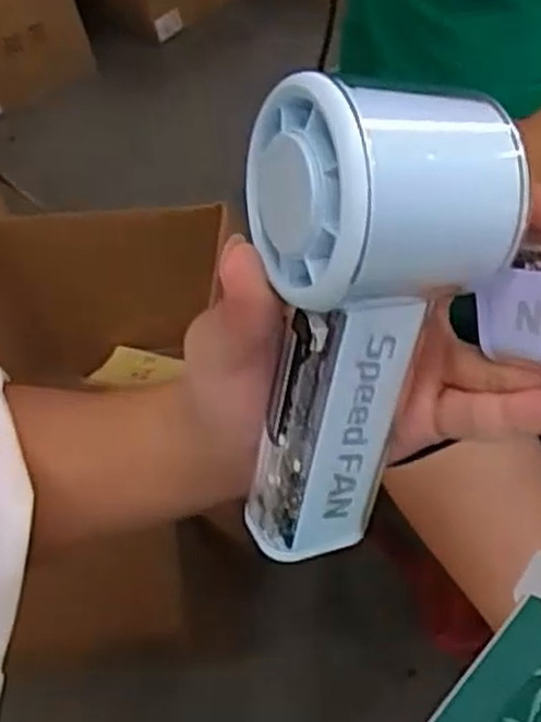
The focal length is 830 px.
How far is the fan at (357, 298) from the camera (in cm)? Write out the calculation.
Edges: (324, 72), (324, 557)
True span ~ 14.3 cm
Span in pixels = 557 - 72 = 485 px
Depth = focal length * true span / span in pixels = 830 * 14.3 / 485 = 24.5 cm
